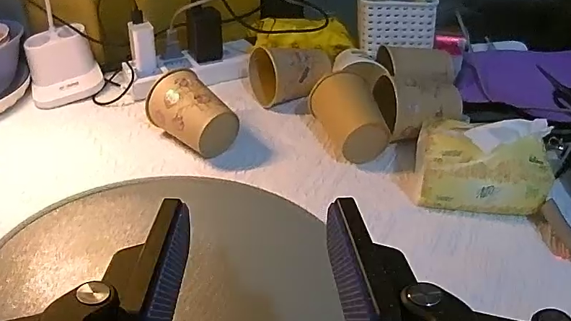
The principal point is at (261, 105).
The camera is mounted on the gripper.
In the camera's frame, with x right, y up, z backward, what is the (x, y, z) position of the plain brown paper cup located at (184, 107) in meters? (-0.072, -0.013, -0.441)
